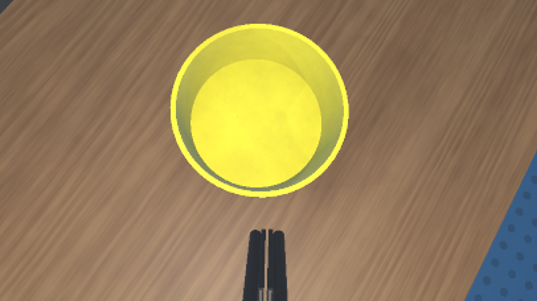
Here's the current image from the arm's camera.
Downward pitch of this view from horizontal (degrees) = 82
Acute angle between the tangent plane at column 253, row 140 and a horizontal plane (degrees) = 0
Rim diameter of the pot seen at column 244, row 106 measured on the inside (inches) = 6
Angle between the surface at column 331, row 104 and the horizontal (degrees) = 85
